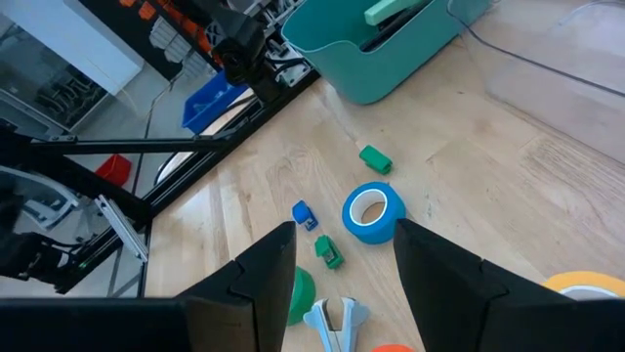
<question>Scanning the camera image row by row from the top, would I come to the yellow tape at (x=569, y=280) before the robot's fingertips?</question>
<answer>No.</answer>
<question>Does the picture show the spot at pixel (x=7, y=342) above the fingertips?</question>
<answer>No.</answer>
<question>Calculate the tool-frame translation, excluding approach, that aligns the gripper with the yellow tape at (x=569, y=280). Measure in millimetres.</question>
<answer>The gripper should go 155 millimetres to the right and 77 millimetres down.</answer>
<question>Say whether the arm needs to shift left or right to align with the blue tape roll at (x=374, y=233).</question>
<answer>Easy: right.</answer>
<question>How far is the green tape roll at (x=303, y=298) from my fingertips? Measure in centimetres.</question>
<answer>23.4 centimetres, roughly.</answer>
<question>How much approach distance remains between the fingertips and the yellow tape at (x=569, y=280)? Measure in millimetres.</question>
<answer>The yellow tape at (x=569, y=280): 72 millimetres.</answer>
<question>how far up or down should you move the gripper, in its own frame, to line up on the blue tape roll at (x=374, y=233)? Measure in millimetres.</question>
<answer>Shift 103 millimetres down.</answer>
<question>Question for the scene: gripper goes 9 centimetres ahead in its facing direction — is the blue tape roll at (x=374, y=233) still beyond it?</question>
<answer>Yes</answer>
